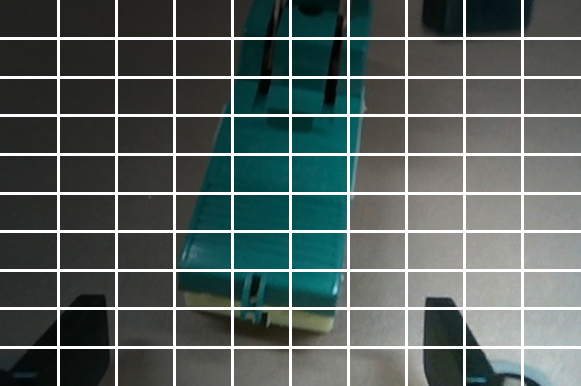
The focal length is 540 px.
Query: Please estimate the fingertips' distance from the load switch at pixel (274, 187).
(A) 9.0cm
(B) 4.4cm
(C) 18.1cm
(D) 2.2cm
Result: B
